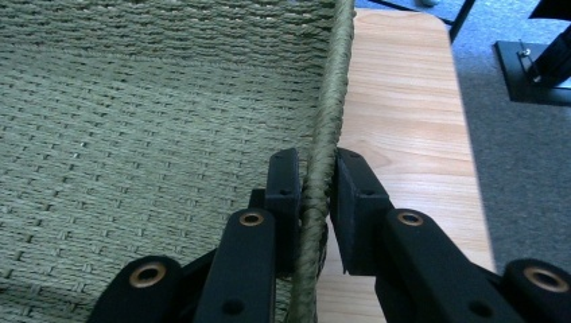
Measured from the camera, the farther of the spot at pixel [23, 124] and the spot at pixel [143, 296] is the spot at pixel [23, 124].
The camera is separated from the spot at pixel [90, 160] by 21.8 cm.
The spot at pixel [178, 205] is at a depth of 19.6 cm.
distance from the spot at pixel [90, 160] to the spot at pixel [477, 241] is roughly 27.7 cm
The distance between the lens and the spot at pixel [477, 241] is 18.8 cm.
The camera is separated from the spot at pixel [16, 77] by 26.2 cm.
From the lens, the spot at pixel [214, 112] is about 23.4 cm away.
